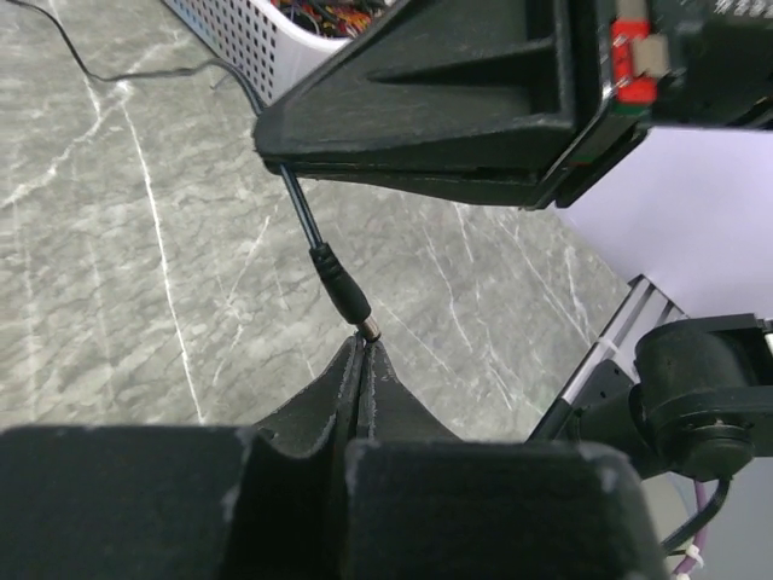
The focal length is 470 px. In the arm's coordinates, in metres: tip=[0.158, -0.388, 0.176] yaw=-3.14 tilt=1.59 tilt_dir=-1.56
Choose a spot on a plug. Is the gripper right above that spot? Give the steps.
Plug: at (344, 291)
Spot straight below the gripper: (247, 494)
Error right in the image ≈ -0.017 m, ignoring height (the point only appears right of the landing spot because of the viewpoint)
Error up in the image ≈ 0.000 m
Image right, in the arm's axes = (cos(yaw), sin(yaw)) = (cos(-3.14), sin(-3.14)) = (-1.000, -0.002)
Image up, in the arm's axes = (-sin(yaw), cos(yaw)) = (0.002, -1.000)
Move = error right * image right + error up * image up = -0.017 * (-1.000, -0.002) + 0.000 * (0.002, -1.000) = (0.017, 0.000) m
New position = tip + move = (0.158, -0.388) + (0.017, 0.000) = (0.175, -0.388) m
Distance to move = sqrt(0.017^2 + 0.000^2) = 0.017 m
Lined up (within 0.02 m)? 0.017 < 0.02, so yes
